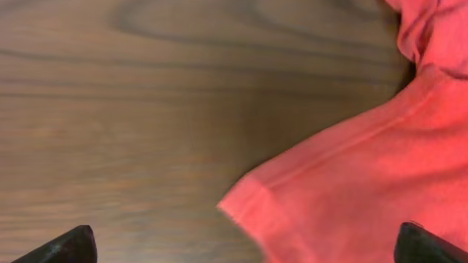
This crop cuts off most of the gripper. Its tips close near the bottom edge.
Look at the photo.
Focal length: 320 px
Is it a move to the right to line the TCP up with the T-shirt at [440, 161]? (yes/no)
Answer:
yes
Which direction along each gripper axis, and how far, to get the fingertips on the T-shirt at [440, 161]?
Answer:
12.8 cm right; 3.0 cm down; 10.8 cm forward
